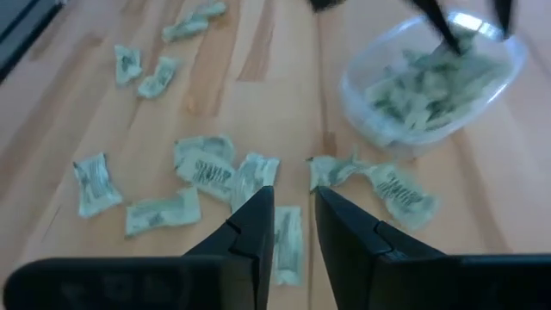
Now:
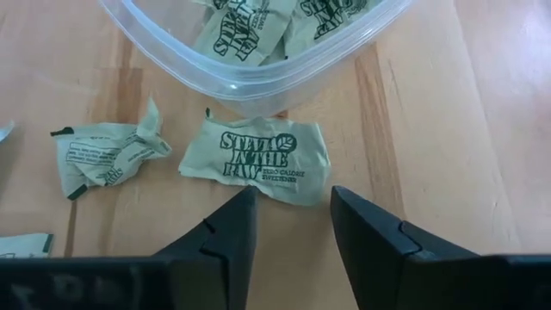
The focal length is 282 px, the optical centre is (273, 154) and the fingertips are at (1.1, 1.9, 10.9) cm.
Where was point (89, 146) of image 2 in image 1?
[322, 166]
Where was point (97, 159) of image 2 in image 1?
[327, 173]
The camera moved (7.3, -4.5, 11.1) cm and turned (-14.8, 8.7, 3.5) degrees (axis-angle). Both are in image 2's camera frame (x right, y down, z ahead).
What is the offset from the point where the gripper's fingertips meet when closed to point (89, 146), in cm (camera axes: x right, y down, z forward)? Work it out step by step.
Match in image 1: (322, 166)
Lens distortion: small
Without the rotation = (322, 166) rotated by (14.8, -8.7, -3.5) degrees = (278, 91)
Parallax in x = 278 - 89 = 189 px
Pixels from centre = 278 - 273 = 5 px
Depth = (focal length * move right - pixels from centre * move ahead) / parallax = (282 * 7.3 - 5 * 11.1) / 189 = (2058.6 - 55.5) / 189 = 2003.1 / 189 = 10.6 cm
Right of the camera = (x - centre x) * depth / focal length = (89 - 273) * 10.6 / 282 = -6.9 cm
Down from the camera = (y - centre y) * depth / focal length = (146 - 154) * 10.6 / 282 = -0.3 cm
Offset = (right, down, depth) - fingertips = (-6.9, -0.3, 10.6) - (1.1, 1.9, 10.9) = (-8.0, -2.2, -0.3) cm
Would the fingertips close on that exact spot? no
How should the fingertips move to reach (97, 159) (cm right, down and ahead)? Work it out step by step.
Match in image 1: (327, 173)
Lens distortion: small
Without the rotation = (327, 173) rotated by (14.8, -8.7, -3.5) degrees = (283, 98)
Parallax in x = 283 - 97 = 186 px
Pixels from centre = 283 - 273 = 10 px
Depth = (focal length * move right - pixels from centre * move ahead) / parallax = (282 * 7.3 - 10 * 11.1) / 186 = (2058.6 - 111) / 186 = 1947.6 / 186 = 10.5 cm
Right of the camera = (x - centre x) * depth / focal length = (97 - 273) * 10.5 / 282 = -6.6 cm
Down from the camera = (y - centre y) * depth / focal length = (159 - 154) * 10.5 / 282 = 0.2 cm
Offset = (right, down, depth) - fingertips = (-6.6, 0.2, 10.5) - (1.1, 1.9, 10.9) = (-7.7, -1.7, -0.4) cm
Would the fingertips close on that exact spot? no
